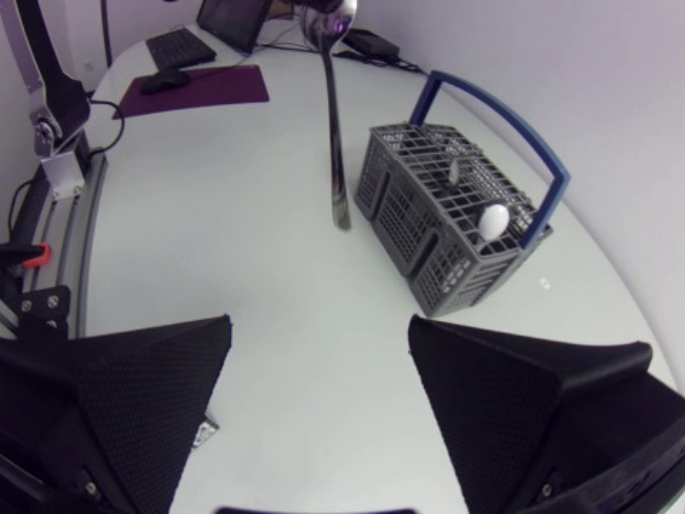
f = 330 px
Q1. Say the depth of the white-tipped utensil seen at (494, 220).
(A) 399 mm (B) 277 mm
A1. (B) 277 mm

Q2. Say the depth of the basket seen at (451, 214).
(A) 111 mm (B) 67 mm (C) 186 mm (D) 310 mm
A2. (D) 310 mm

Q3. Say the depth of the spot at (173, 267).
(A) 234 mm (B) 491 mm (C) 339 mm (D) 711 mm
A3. (C) 339 mm

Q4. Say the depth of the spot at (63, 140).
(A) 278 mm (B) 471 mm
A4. (A) 278 mm

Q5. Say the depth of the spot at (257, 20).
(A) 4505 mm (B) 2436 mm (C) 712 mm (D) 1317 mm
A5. (C) 712 mm

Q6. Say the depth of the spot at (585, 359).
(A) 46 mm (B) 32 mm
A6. (A) 46 mm

